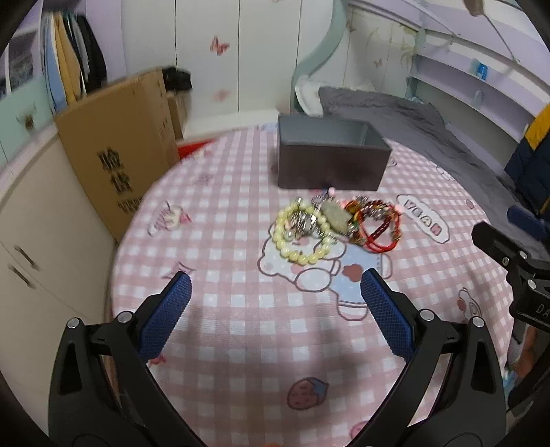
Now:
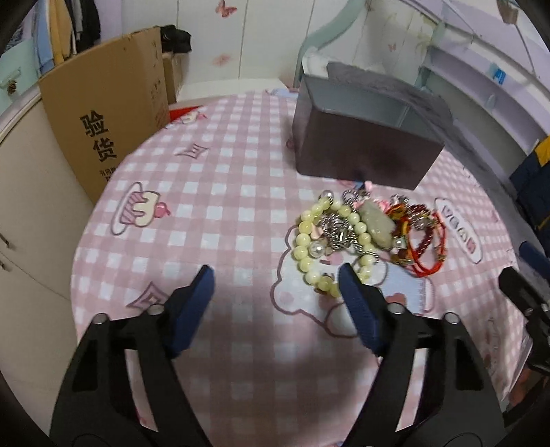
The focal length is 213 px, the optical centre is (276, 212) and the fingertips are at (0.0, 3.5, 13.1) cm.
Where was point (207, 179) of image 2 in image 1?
[215, 197]
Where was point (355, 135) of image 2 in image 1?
[320, 157]
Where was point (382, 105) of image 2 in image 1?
[345, 129]
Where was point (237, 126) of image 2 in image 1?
[234, 158]
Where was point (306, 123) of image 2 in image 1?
[279, 154]
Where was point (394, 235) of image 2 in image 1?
[349, 222]
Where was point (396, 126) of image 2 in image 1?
[358, 144]
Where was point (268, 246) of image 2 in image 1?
[257, 235]
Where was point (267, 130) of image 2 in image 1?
[257, 159]
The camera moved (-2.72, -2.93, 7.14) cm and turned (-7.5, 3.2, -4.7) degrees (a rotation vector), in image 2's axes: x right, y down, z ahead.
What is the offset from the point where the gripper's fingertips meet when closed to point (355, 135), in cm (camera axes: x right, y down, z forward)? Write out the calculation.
Match in image 1: (320, 157)
Lens distortion: too large to triangulate
Depth: about 15.2 cm
Right of the camera: about 6.2 cm
Down from the camera: about -6.1 cm
From the fingertips = (right, down, depth) - fingertips = (6.2, -6.1, 15.2) - (0.0, 3.5, 13.1) = (6.2, -9.6, 2.1) cm
If I closed now, would that point be between the fingertips? no
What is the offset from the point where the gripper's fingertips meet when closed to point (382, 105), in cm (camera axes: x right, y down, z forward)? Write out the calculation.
Match in image 1: (345, 129)
Lens distortion: too large to triangulate
Depth: about 21.1 cm
Right of the camera: about 12.8 cm
Down from the camera: about -12.9 cm
From the fingertips = (right, down, depth) - fingertips = (12.8, -12.9, 21.1) - (0.0, 3.5, 13.1) = (12.8, -16.4, 8.0) cm
If I closed now, would that point be between the fingertips? no
